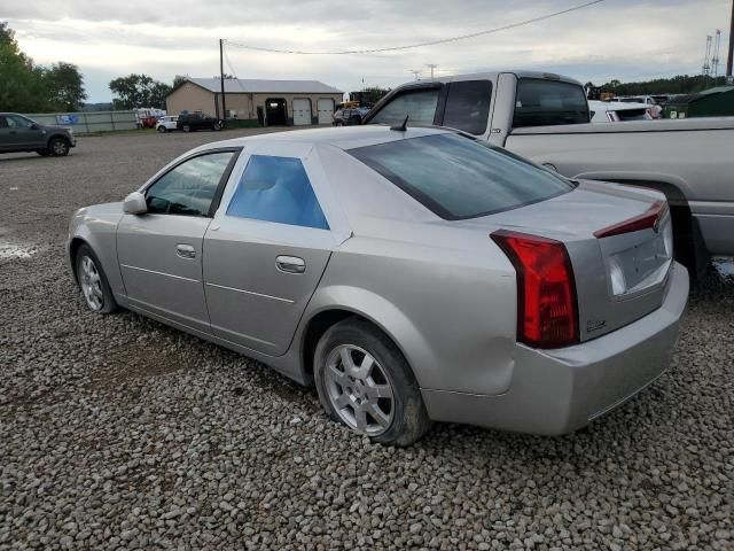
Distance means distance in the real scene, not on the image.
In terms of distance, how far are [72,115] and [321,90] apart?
83.9 ft

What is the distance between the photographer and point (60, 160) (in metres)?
22.6

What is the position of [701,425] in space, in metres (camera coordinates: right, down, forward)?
(1.68, 0.75, 3.12)

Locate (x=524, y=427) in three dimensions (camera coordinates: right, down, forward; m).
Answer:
(0.64, 0.62, 2.53)

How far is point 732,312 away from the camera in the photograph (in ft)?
15.5

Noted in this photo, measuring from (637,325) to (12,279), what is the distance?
6305 millimetres

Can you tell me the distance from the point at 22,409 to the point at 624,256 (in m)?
3.40

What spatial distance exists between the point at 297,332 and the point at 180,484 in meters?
0.91

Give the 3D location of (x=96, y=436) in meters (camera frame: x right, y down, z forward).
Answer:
(-1.44, 0.86, 3.30)

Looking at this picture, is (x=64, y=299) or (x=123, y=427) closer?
(x=123, y=427)

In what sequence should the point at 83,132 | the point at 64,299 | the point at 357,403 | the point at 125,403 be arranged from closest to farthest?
1. the point at 357,403
2. the point at 125,403
3. the point at 64,299
4. the point at 83,132

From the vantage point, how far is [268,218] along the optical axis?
3.36 m

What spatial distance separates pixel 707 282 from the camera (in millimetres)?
5496

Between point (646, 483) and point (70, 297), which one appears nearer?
point (646, 483)

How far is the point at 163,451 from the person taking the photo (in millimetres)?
3131

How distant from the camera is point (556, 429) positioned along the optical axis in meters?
2.47

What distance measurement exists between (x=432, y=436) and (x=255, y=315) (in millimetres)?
1168

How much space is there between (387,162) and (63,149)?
24.7m

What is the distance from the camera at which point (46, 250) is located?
800 cm

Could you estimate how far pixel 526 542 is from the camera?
2377 millimetres

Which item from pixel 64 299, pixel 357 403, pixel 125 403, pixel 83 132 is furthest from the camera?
pixel 83 132

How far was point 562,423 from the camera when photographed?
2.44 metres

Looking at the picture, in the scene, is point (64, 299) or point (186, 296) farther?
point (64, 299)
